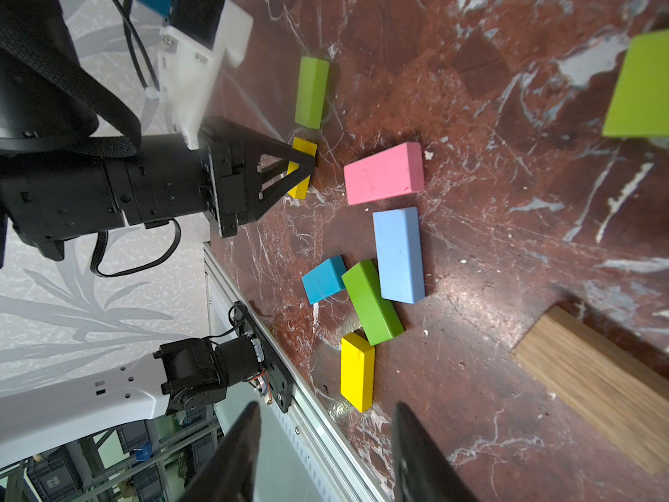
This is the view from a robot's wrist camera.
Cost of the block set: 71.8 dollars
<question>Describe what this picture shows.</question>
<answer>Robot arms, one with a black gripper, are beside a marbled surface scattered with colourful blocks and a wooden piece.</answer>
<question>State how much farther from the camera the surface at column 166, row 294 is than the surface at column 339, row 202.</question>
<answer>Approx. 40.9 cm.</answer>
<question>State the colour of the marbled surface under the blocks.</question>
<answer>The surface is reddish-brown with pale veins.</answer>
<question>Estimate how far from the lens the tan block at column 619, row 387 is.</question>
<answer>Approx. 11.9 cm.</answer>
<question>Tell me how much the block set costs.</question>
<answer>The block set costs 71.8 dollars.</answer>
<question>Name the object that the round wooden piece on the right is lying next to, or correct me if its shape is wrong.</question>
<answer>The wooden piece is rectangular, not round.</answer>
